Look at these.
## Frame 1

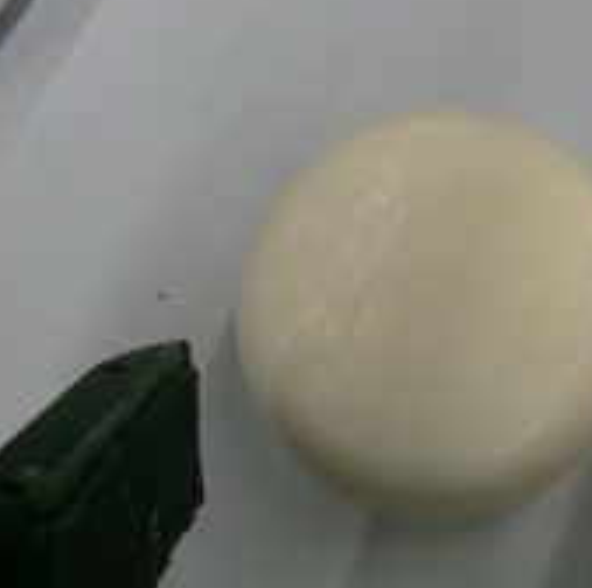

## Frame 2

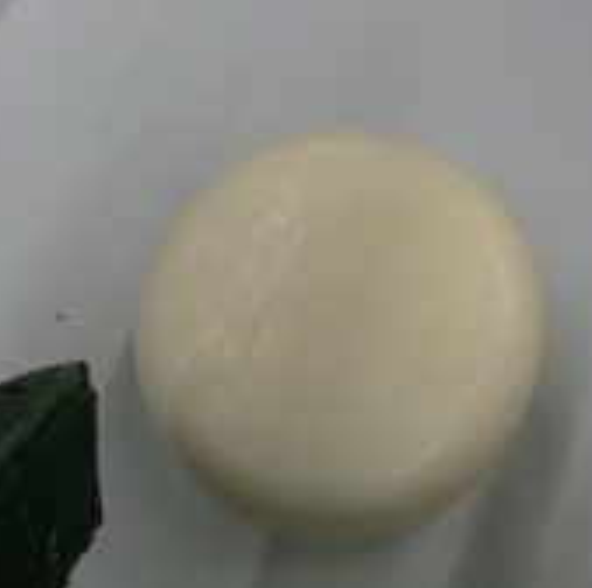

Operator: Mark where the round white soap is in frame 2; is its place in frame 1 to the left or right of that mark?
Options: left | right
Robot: right
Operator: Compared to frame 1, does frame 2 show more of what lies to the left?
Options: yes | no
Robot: no
